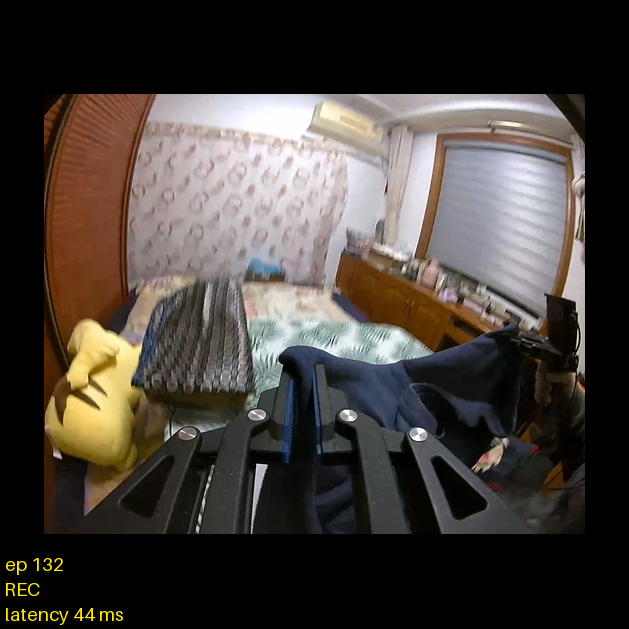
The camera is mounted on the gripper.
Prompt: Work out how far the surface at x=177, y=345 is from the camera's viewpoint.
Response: 0.31 m

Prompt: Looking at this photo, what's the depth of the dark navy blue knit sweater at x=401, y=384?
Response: 0.18 m

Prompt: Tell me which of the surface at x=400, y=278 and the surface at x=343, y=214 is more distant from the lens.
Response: The surface at x=343, y=214

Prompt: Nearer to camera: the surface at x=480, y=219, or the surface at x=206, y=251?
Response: The surface at x=480, y=219

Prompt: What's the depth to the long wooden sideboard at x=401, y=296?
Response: 1.80 m

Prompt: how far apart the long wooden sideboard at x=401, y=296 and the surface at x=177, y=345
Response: 1.77 m

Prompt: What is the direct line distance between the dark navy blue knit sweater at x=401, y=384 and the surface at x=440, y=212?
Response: 2.30 m

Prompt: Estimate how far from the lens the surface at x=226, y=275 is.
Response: 2.08 m

